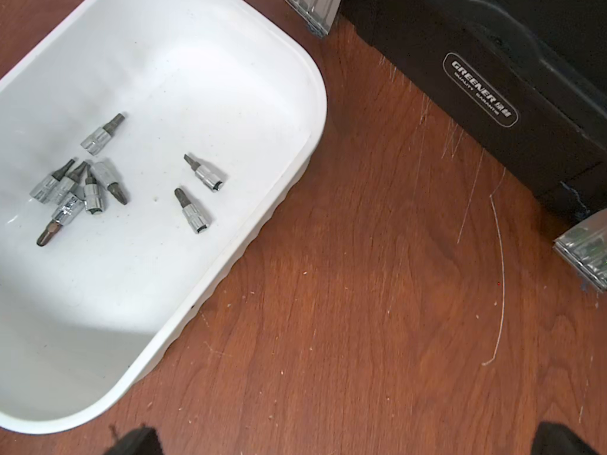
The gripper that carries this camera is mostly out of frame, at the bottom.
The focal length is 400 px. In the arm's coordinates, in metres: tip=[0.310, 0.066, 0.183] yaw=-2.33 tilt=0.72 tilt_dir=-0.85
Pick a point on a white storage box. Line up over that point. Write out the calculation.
White storage box: pixel (170, 62)
Spot straight below the gripper: (332, 378)
Error right in the picture ≈ -0.126 m
Error up in the picture ≈ 0.213 m
Picture right, in the arm's axes = (cos(yaw), sin(yaw)) = (cos(-2.33), sin(-2.33)) = (-0.688, -0.725)
Picture up, in the arm's axes = (-sin(yaw), cos(yaw)) = (0.725, -0.688)
Move = error right × picture right + error up × picture up = -0.126 × (-0.688, -0.725) + 0.213 × (0.725, -0.688) = (0.241, -0.055) m
Goal = tip + move = (0.310, 0.066) + (0.241, -0.055) = (0.551, 0.011) m
Length of the move = √(0.241² + (-0.055)²) = 0.247 m
Lined up already (within 0.02 m)? 0.247 ≥ 0.02, so no
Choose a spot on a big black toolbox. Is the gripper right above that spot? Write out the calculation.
Big black toolbox: pixel (599, 62)
Spot straight below the gripper: (332, 378)
Error right in the picture ≈ 0.116 m
Error up in the picture ≈ 0.139 m
Picture right, in the arm's axes = (cos(yaw), sin(yaw)) = (cos(-2.33), sin(-2.33)) = (-0.688, -0.725)
Picture up, in the arm's axes = (-sin(yaw), cos(yaw)) = (0.725, -0.688)
Move = error right × picture right + error up × picture up = 0.116 × (-0.688, -0.725) + 0.139 × (0.725, -0.688) = (0.021, -0.180) m
Goal = tip + move = (0.310, 0.066) + (0.021, -0.180) = (0.331, -0.114) m
Length of the move = √(0.021² + (-0.180)²) = 0.181 m
Lined up (within 0.02 m)? 0.181 ≥ 0.02, so no
